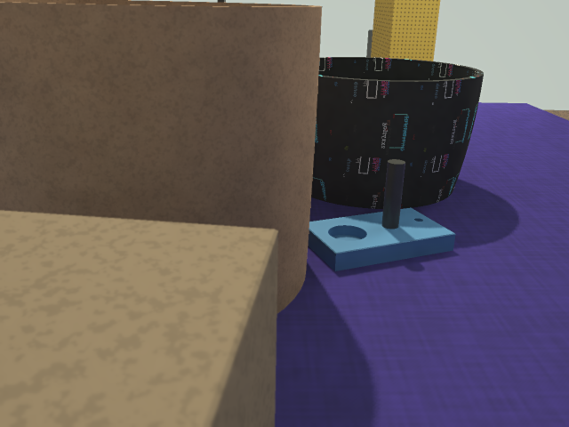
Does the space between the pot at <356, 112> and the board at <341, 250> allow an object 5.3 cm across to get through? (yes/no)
no

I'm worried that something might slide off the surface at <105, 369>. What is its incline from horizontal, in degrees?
0

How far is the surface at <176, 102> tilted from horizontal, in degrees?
89

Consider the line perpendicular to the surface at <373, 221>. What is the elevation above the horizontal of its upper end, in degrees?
90

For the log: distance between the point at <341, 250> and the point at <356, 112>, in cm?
11.2

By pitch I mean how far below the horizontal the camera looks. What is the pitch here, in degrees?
21

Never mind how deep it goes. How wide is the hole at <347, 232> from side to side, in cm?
2.4

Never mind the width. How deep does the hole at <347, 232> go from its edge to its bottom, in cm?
0.6

